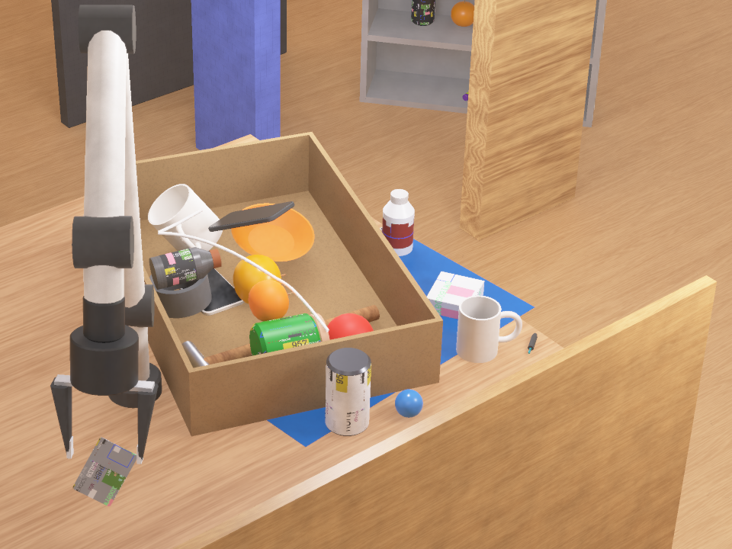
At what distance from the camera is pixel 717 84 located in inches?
192.08

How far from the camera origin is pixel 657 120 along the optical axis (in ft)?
15.426

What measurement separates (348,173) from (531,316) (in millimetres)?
722

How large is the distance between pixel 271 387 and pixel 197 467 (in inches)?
6.48

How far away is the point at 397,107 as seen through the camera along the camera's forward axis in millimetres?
4725

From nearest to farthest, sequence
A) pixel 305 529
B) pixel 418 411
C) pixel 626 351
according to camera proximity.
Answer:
pixel 305 529 < pixel 626 351 < pixel 418 411

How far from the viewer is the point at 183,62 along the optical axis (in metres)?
4.729

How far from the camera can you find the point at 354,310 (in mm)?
2866

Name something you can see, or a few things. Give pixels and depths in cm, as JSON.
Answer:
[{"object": "mug", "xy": [180, 209], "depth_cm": 302.4}, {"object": "can", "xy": [348, 391], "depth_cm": 259.2}]

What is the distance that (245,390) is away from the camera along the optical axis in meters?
2.624

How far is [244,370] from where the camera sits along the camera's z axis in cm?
260.3

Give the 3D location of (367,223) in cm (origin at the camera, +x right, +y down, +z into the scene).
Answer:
(0.2, -8.4, 292.2)

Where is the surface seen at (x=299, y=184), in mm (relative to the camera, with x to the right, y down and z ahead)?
(-120, -161, 3191)

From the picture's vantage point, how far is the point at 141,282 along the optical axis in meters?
2.578

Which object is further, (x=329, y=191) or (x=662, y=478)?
(x=329, y=191)

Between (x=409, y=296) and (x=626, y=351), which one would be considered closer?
(x=626, y=351)

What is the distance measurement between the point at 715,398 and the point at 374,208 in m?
1.011

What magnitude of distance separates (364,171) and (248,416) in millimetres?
1864
